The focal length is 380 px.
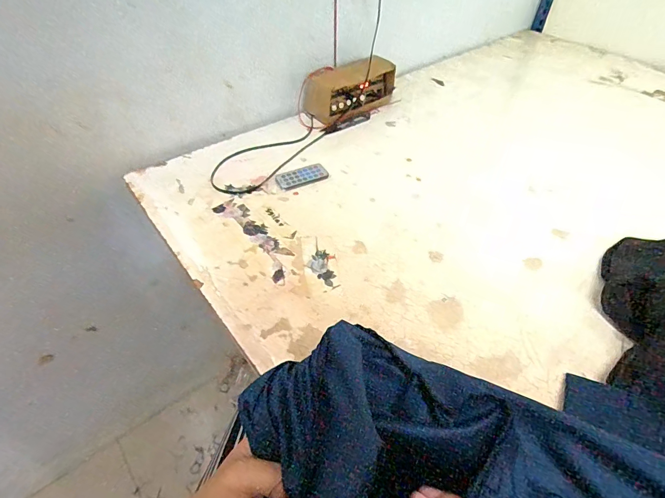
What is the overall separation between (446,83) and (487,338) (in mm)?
653

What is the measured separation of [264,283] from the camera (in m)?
0.490

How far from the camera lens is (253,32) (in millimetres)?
636

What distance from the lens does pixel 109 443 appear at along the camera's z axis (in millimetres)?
1034

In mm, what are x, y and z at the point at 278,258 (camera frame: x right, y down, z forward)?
(-74, 13, 521)

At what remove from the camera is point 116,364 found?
96.8 cm

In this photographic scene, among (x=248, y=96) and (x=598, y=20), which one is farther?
(x=598, y=20)

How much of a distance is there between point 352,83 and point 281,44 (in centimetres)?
16.0

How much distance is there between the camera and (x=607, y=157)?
2.271 feet

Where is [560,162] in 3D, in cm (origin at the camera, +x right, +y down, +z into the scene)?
(41.0, -15.6, 68.5)

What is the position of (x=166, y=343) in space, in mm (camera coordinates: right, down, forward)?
(-451, 258, 1037)

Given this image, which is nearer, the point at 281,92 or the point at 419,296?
the point at 419,296

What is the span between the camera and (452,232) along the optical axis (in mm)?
558

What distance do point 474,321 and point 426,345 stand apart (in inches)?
2.83

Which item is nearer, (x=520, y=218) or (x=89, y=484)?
(x=520, y=218)

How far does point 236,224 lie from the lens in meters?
0.565

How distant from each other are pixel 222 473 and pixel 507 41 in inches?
46.10

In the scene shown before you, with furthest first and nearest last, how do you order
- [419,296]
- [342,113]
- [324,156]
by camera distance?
[342,113]
[324,156]
[419,296]

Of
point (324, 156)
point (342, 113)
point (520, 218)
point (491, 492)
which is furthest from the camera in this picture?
point (342, 113)

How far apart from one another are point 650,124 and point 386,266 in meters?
0.672

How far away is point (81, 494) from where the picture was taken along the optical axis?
40.84 inches

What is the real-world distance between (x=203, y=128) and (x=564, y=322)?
63.1cm

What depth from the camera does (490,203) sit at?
2.006 ft
